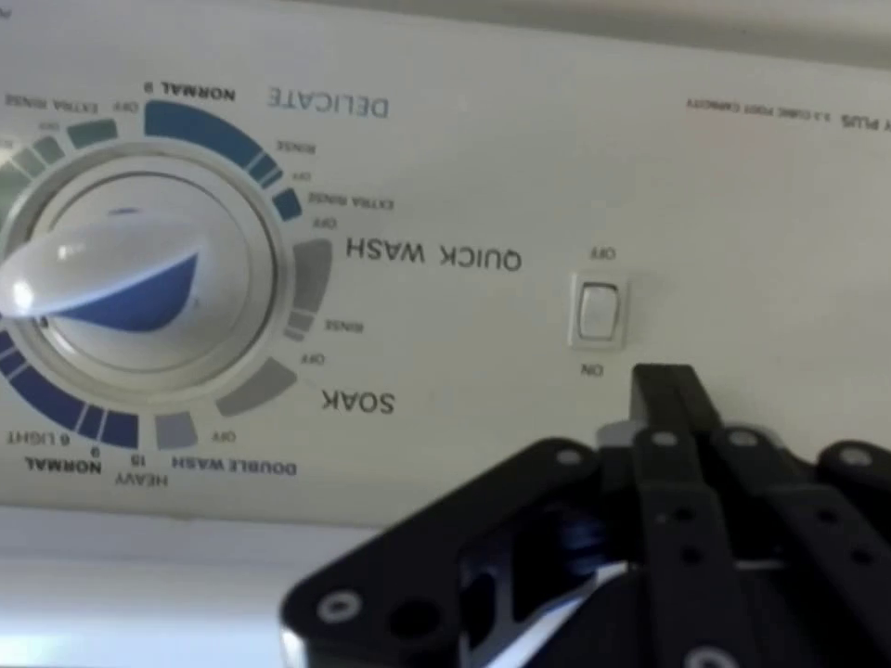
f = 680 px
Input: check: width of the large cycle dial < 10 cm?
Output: yes
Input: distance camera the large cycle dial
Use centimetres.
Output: 15.1
